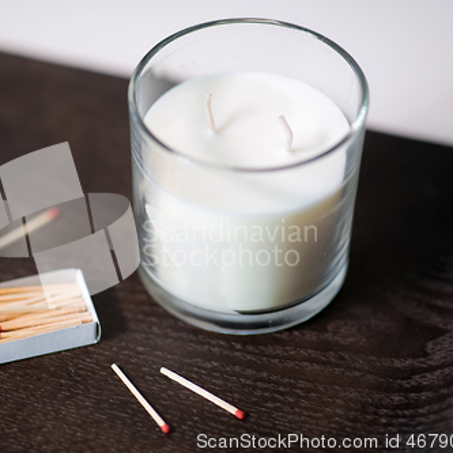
The distance from the camera to the wooden matchstick seen at (14, 309) is 456 mm.
Between the match with red tip seen at (203, 393) and the wooden matchstick seen at (14, 309), the distance is 83 mm.
